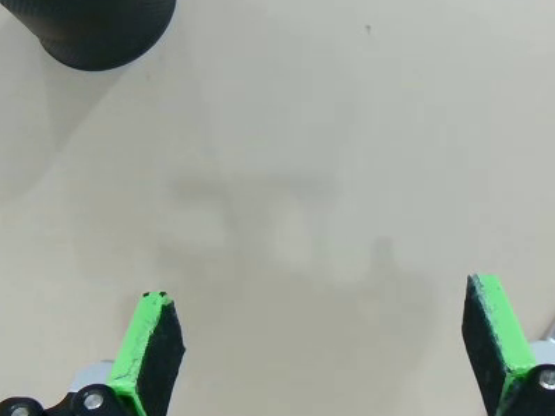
Tell me the distance from the camera to the point at (417, 70). Answer in a sentence.
Answer:
Relative to the camera, the point at (417, 70) sits at a depth of 25.5 centimetres.
please estimate depth for the point at (148, 127)
Answer in a sentence.
Answer:
The distance between the lens and the point at (148, 127) is 24.4 centimetres.
Tell me the distance from the viewpoint to the point at (476, 184). Answer in a sentence.
Answer:
In camera coordinates, the point at (476, 184) has a depth of 25.4 centimetres.
Distance of the point at (46, 60) from the lens? Answer in a sentence.
Answer:
Relative to the camera, the point at (46, 60) sits at a depth of 24.2 centimetres.
Range to the point at (193, 306)? Answer in a sentence.
Answer:
Along the camera's viewing axis, the point at (193, 306) is 24.3 centimetres out.
Range to the point at (226, 376)? Answer in a sentence.
Answer:
The photo places the point at (226, 376) at a depth of 24.3 centimetres.
Estimate the distance between the camera and the point at (27, 332). Answer in a sentence.
Answer:
The distance from the camera to the point at (27, 332) is 23.6 centimetres.
